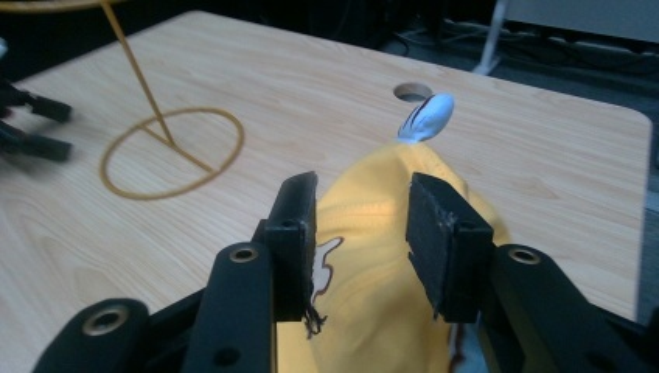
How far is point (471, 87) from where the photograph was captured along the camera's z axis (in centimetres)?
44.4

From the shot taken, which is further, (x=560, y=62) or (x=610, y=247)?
(x=560, y=62)

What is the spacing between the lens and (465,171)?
33.8 cm

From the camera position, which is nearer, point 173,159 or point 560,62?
point 173,159

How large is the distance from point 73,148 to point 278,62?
0.992 feet

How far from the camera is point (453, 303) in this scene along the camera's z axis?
0.079 meters

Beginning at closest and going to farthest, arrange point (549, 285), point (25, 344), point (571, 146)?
point (549, 285) < point (25, 344) < point (571, 146)

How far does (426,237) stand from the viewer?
90mm

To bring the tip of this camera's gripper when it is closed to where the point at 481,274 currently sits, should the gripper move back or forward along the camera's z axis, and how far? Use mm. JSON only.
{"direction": "back", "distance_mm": 37}

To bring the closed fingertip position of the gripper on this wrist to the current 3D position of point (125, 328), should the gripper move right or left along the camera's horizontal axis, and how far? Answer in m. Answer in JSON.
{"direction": "left", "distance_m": 0.041}

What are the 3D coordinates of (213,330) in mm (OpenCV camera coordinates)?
(-18, 22, 51)

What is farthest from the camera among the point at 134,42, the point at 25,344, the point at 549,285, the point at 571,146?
the point at 134,42

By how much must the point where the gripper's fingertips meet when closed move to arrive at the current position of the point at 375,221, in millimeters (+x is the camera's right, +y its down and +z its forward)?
(16, 13, 70)

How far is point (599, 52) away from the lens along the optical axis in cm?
167.7

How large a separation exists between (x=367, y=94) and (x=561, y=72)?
159.4 centimetres

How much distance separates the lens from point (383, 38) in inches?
72.83

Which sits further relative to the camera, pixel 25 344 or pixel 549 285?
pixel 25 344

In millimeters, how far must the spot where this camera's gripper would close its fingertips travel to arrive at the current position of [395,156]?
73

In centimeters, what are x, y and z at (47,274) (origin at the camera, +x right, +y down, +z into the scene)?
(-23.9, 7.5, 28.4)

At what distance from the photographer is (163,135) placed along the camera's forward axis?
414mm

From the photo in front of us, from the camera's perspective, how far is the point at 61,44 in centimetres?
123.2

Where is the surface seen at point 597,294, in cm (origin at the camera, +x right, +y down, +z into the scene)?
(19.4, 7.8, 24.2)

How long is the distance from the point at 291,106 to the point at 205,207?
18.4cm

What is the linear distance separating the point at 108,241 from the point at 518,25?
2113mm

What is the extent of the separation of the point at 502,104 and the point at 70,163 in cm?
51.8

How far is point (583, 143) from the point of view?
1.167 feet

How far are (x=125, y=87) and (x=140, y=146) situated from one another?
6.63 inches
